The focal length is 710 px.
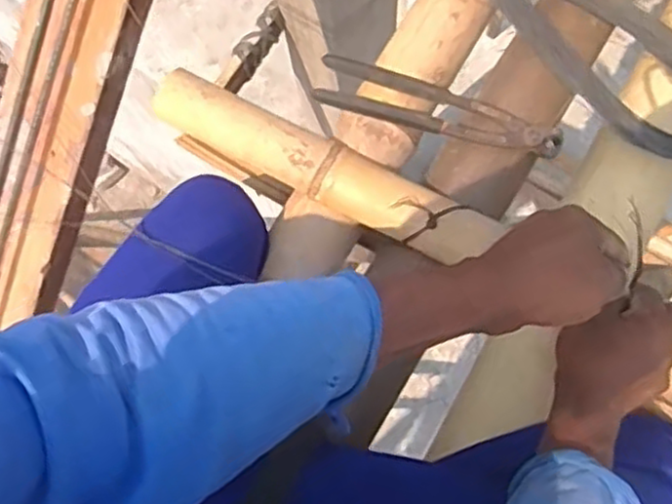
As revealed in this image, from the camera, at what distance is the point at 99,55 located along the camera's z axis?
633 mm

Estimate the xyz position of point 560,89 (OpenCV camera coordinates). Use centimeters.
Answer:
(21.0, -15.3, 65.2)

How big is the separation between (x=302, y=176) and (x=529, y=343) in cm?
23.5

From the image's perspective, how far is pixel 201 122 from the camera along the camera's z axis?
0.647 metres

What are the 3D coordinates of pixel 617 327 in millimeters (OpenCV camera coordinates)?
(198, 52, 504)

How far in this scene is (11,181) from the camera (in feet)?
2.349

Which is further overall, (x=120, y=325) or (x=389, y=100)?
(x=389, y=100)

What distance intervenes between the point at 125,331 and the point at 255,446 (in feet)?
0.294

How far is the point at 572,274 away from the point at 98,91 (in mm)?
457

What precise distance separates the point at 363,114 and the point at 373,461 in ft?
0.982

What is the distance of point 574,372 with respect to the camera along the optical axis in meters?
0.495

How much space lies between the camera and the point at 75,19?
0.630 meters

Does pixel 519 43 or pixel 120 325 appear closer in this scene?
pixel 120 325

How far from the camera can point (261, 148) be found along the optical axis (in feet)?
2.052

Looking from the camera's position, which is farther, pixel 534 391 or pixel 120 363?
pixel 534 391

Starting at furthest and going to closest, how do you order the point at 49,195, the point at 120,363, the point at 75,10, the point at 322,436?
the point at 49,195 → the point at 75,10 → the point at 322,436 → the point at 120,363

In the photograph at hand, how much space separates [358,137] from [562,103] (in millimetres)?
196

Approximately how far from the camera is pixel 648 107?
626 mm

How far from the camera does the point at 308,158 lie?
2.021ft

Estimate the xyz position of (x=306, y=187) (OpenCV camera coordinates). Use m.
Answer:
(-0.025, -0.057, 0.623)

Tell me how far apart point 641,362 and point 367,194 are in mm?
249

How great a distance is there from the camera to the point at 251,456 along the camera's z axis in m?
0.377

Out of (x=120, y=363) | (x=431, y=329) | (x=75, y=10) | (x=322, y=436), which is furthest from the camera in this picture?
(x=75, y=10)
